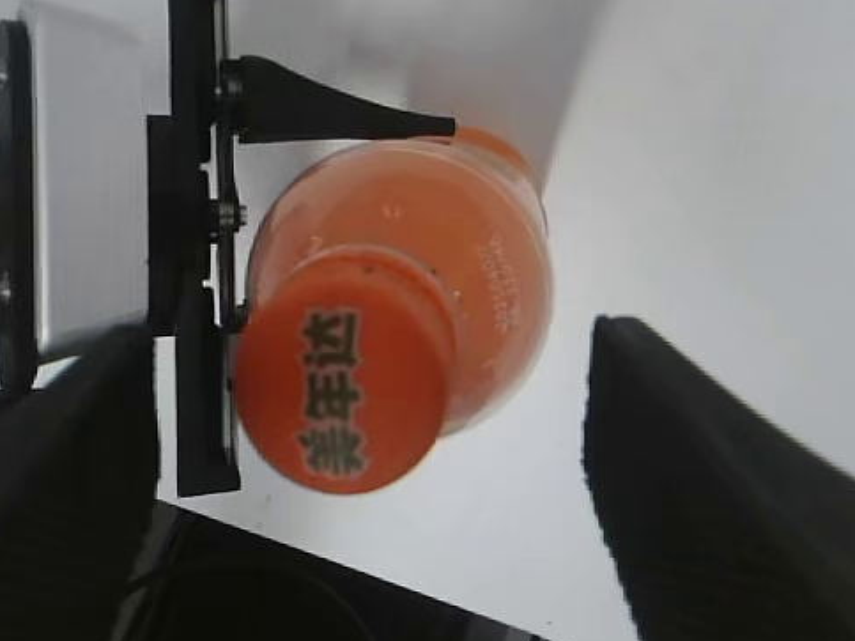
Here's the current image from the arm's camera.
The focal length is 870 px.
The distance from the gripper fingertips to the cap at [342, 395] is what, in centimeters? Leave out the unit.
1.0
